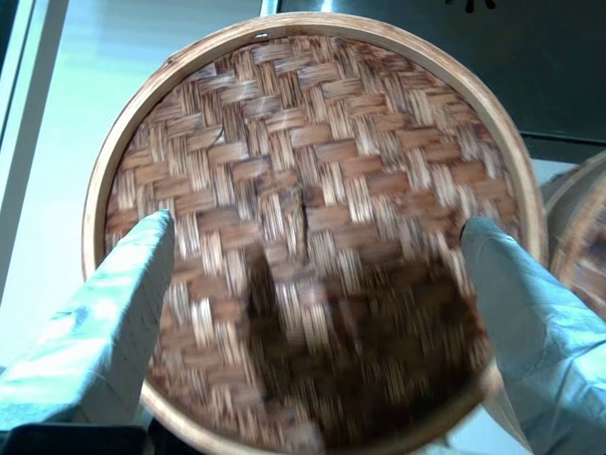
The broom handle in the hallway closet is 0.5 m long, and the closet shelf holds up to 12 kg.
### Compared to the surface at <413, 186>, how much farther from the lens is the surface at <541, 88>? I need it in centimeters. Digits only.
13.8

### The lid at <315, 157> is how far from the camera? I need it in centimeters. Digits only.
26.0

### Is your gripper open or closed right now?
Open

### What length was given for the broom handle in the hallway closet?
0.5 m

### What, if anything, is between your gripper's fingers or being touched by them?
Apparently a round woven lid

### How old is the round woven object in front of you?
I can't tell its age from the photo.

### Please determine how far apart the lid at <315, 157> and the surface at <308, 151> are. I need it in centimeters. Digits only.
0.6

